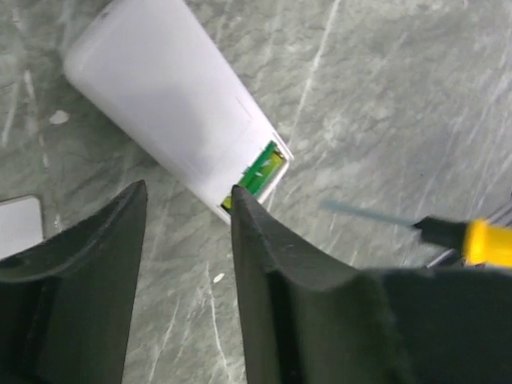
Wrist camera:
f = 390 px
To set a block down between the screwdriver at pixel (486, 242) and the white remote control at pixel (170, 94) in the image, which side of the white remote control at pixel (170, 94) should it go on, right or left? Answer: Right.
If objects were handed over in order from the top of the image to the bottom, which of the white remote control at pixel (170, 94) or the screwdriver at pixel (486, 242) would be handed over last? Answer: The screwdriver.
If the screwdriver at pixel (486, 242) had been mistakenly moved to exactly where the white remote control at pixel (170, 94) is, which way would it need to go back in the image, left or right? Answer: Right.
